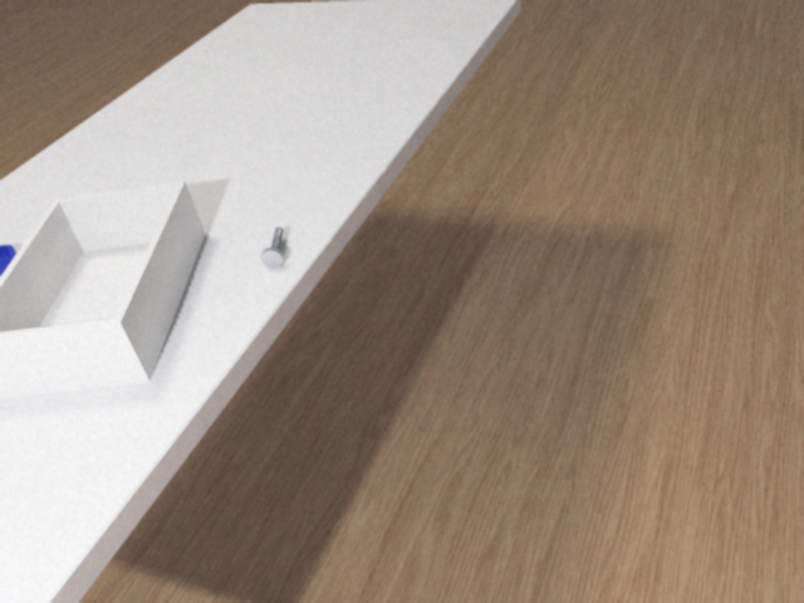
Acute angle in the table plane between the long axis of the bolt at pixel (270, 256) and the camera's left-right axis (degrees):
89
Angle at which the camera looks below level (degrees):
38
